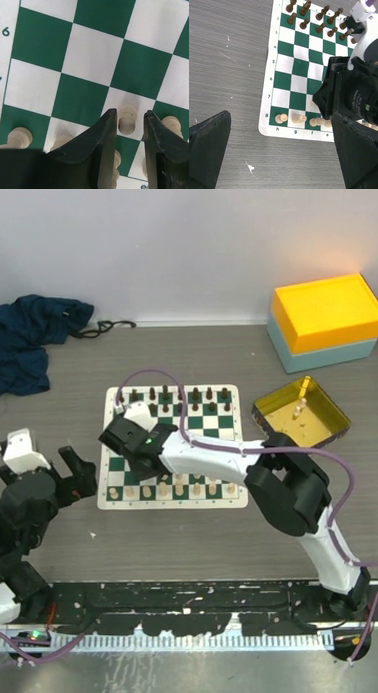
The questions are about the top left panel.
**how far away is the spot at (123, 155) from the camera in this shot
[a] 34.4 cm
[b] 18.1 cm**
b

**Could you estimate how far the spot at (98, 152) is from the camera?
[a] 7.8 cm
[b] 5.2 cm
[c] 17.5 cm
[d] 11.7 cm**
a

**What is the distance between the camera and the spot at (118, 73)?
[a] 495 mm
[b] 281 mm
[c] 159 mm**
c

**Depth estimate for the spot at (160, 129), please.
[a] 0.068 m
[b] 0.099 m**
b

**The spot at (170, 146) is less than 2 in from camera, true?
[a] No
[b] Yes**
a

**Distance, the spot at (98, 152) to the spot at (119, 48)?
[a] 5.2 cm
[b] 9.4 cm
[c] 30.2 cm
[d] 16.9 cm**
b

